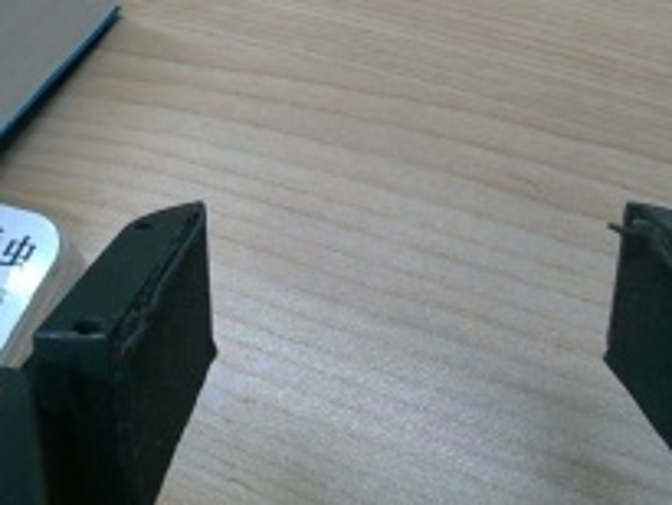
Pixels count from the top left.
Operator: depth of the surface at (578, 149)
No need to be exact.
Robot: 16 cm
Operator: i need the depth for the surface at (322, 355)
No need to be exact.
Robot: 14 cm
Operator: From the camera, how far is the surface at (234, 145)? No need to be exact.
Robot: 17 cm
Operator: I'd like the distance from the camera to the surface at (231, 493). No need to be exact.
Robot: 13 cm
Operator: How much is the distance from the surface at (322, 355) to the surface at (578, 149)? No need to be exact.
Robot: 7 cm
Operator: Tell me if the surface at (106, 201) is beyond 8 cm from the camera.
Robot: yes
